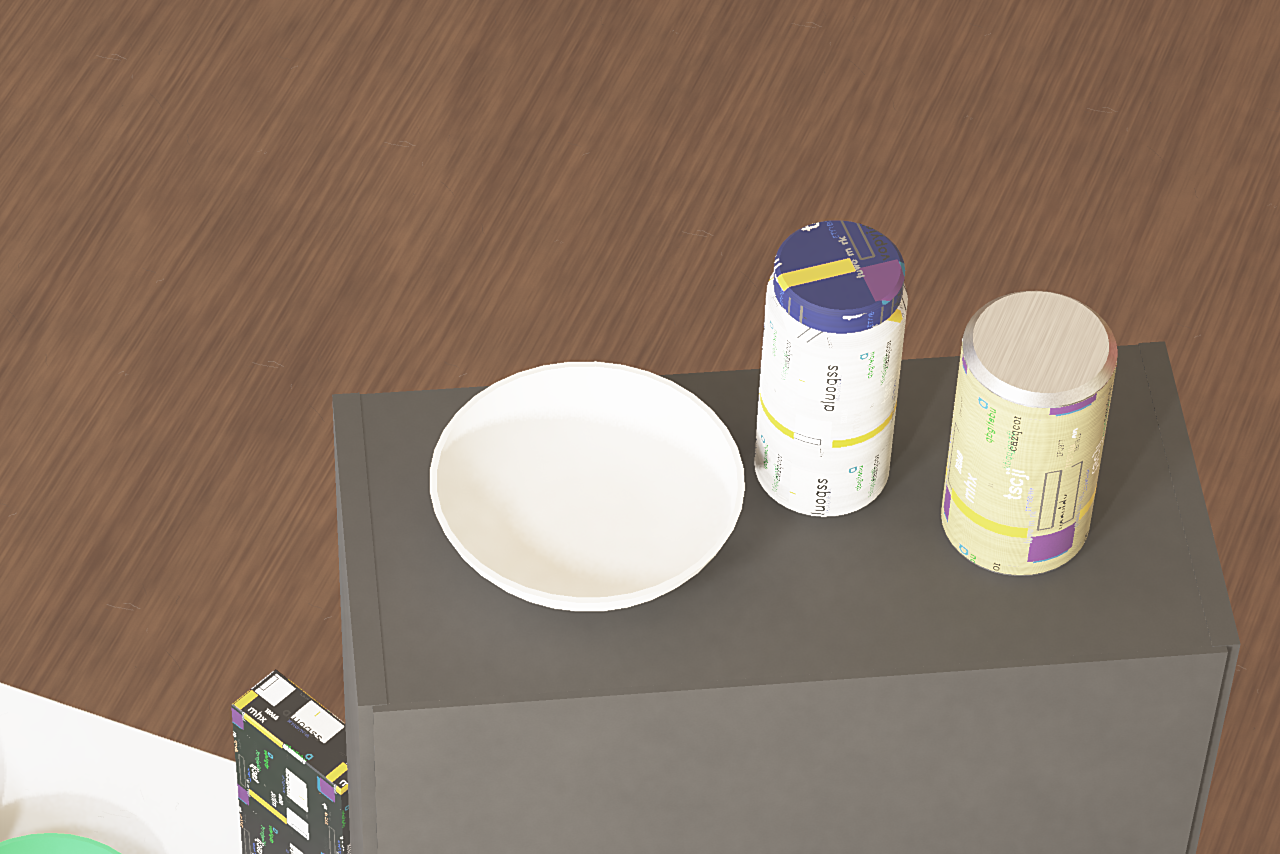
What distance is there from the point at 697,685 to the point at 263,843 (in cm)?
66.3

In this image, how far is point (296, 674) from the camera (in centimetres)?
347.2

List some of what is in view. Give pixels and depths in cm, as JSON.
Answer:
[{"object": "jar", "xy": [830, 368], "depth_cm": 186.3}]

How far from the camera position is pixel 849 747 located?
192.6 centimetres

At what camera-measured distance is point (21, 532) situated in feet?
11.677

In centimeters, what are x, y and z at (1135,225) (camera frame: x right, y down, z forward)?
(43.3, -17.6, 381.7)

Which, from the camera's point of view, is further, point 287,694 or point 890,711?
point 287,694

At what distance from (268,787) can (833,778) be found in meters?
0.578

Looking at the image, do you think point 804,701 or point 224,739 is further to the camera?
point 224,739

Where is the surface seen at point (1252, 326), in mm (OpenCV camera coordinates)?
(525, -86, 3743)

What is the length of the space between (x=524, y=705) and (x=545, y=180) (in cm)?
198.6

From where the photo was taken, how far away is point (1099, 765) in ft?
6.420

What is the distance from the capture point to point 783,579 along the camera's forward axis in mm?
1922

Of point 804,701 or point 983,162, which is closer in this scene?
point 804,701

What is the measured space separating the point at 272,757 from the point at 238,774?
0.174 ft

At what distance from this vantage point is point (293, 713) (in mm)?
2406

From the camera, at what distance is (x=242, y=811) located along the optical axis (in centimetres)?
248.3

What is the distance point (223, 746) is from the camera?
342.4 cm
